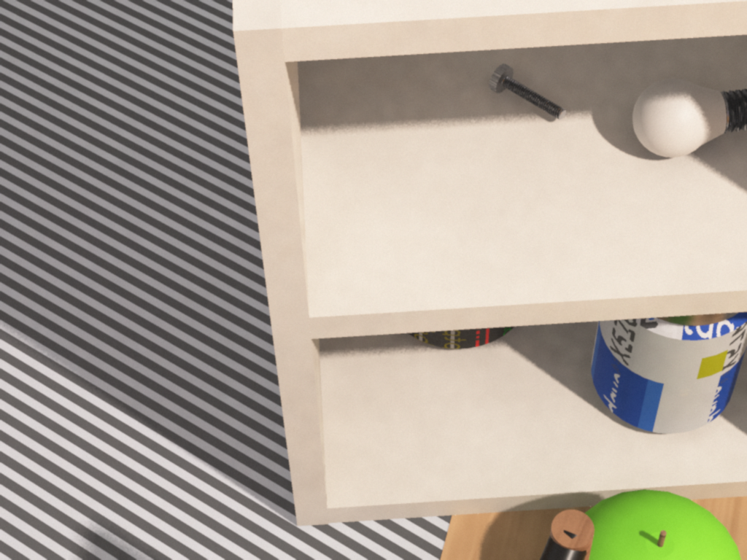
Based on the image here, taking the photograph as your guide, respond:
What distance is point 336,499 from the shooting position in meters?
0.726

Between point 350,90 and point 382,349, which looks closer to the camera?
point 350,90

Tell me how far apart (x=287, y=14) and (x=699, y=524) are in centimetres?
29.7

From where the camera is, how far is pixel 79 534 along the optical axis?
0.734 m

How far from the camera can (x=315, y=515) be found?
726 millimetres

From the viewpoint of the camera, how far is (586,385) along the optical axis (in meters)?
0.758

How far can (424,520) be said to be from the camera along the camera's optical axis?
2.410 ft

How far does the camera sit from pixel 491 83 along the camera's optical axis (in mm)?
658

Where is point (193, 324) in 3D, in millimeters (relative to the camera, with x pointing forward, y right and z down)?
(802, -90, 22)

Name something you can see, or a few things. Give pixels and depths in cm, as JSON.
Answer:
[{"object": "bolt", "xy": [507, 82], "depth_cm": 65.7}]

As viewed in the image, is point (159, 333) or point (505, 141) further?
point (159, 333)

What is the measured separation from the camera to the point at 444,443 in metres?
0.741

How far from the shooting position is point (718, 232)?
61.9 cm

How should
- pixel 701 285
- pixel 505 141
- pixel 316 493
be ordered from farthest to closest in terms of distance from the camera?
pixel 316 493
pixel 505 141
pixel 701 285

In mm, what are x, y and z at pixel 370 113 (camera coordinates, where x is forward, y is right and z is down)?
(659, -1, -69)

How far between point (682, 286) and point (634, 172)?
57mm

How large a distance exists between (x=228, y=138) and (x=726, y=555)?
1.201 feet

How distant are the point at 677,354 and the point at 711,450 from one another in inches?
3.01
